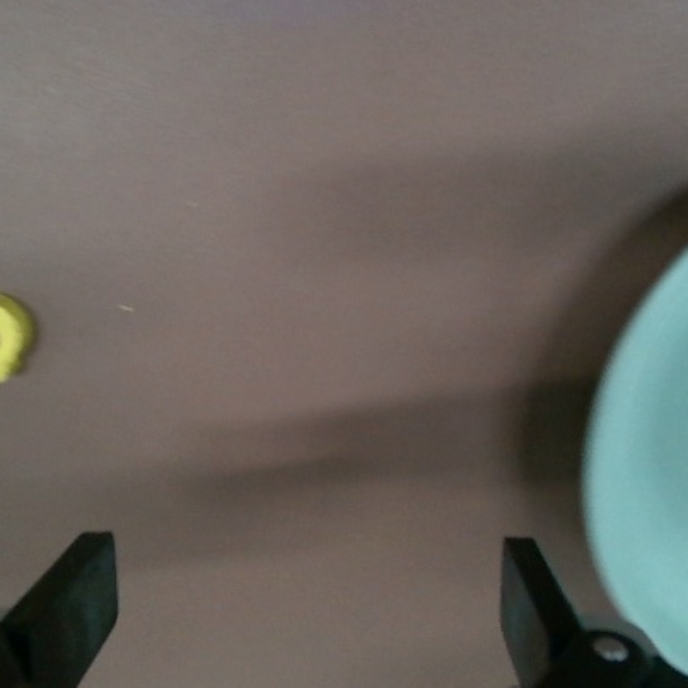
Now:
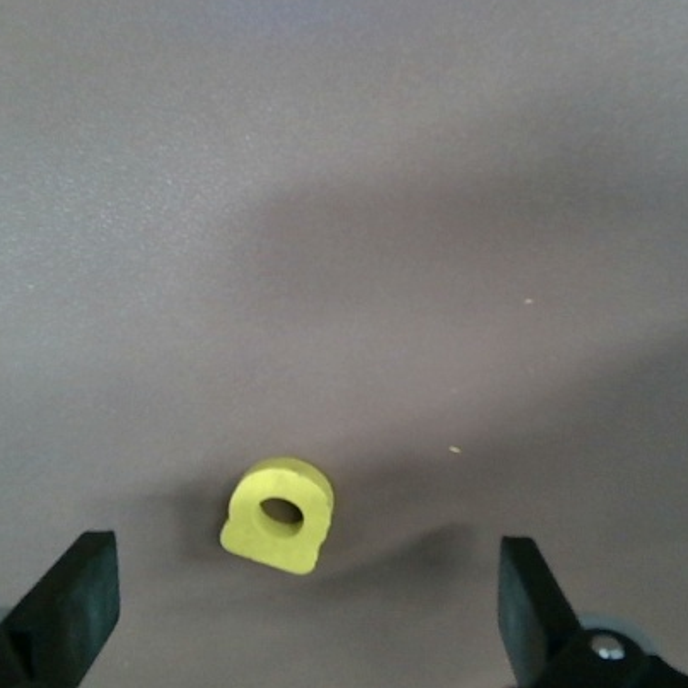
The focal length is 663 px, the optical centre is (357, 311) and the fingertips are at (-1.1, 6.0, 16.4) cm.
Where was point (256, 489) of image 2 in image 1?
out of view
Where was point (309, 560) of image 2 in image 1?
[2, 373]
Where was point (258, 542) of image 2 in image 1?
out of view
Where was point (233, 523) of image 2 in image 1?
out of view
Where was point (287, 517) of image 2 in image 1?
out of view
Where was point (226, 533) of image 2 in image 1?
out of view
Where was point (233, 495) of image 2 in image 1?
out of view
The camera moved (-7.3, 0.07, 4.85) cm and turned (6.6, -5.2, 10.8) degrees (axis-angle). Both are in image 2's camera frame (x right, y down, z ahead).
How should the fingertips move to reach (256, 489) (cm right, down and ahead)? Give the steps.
Match in image 1: out of view, so can't triangulate
Depth by eye ≈ 15.7 cm
Right of the camera = (x − centre x) × depth ÷ focal length = (256 − 357) × 15.7 ÷ 663 = -2.4 cm
Down from the camera = (y − centre y) × depth ÷ focal length = (489 − 311) × 15.7 ÷ 663 = 4.2 cm
Offset = (right, down, depth) − fingertips = (-2.4, 4.2, 15.7) − (-1.1, 6.0, 16.4) = (-1.3, -1.8, -0.7) cm
If I closed now, would that point be between the fingertips? no
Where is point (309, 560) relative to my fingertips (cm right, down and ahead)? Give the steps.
Match in image 1: (2, 373)
Lens distortion: small
Without the rotation = (2, 373) rotated by (-6.6, 5.2, -10.8) degrees = (93, 506)
Parallax in x = 93 − 309 = -216 px
Pixels from centre = 93 − 357 = -264 px
Depth = (focal length × move right − pixels from centre × move ahead) ÷ parallax = (663 × (-7.3) − (-264) × 4.85) ÷ (-216) = (-4839.9 − (-1280.4)) ÷ (-216) = -3559.5 ÷ (-216) = 16.5 cm
Right of the camera = (x − centre x) × depth ÷ focal length = (309 − 357) × 16.5 ÷ 663 = -1.2 cm
Down from the camera = (y − centre y) × depth ÷ focal length = (560 − 311) × 16.5 ÷ 663 = 6.2 cm
Offset = (right, down, depth) − fingertips = (-1.2, 6.2, 16.5) − (-1.1, 6.0, 16.4) = (-0.1, 0.2, 0.1) cm
If I closed now, would that point be between the fingertips? yes
